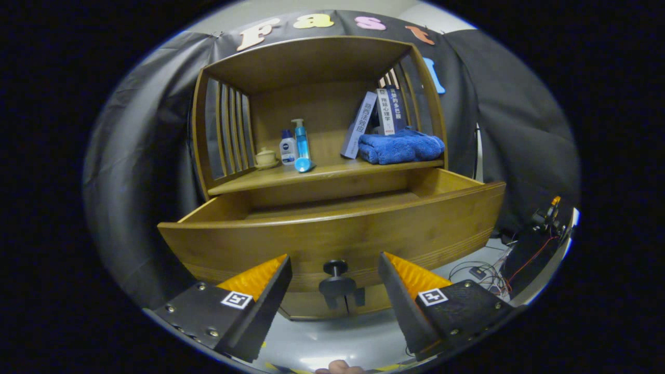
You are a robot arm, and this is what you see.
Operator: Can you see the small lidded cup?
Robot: Yes.
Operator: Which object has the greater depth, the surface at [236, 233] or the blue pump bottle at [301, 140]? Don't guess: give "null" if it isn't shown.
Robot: The blue pump bottle at [301, 140].
